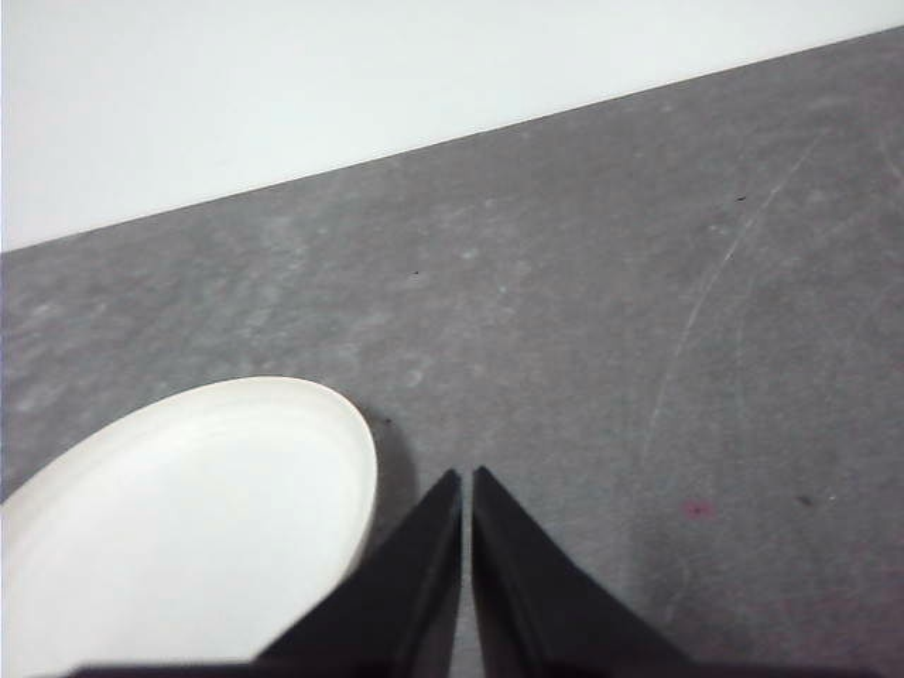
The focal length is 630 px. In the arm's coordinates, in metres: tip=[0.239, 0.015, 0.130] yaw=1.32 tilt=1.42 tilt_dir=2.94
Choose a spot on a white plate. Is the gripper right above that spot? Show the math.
White plate: pixel (185, 524)
Going straight down, the gripper lands: below the picture
Gap right in the picture ≈ -0.171 m
Gap up in the picture ≈ 0.127 m
Picture right, in the arm's axes = (cos(yaw), sin(yaw)) = (cos(1.32), sin(1.32)) = (0.248, 0.969)
Picture up, in the arm's axes = (-sin(yaw), cos(yaw)) = (-0.969, 0.248)
Move = gap right × picture right + gap up × picture up = -0.171 × (0.248, 0.969) + 0.127 × (-0.969, 0.248) = (-0.165, -0.134) m
New position = tip + move = (0.239, 0.015) + (-0.165, -0.134) = (0.074, -0.119) m
Distance to move = √((-0.165)² + (-0.134)²) = 0.213 m
Lined up (within 0.02 m)? 0.213 ≥ 0.02, so no
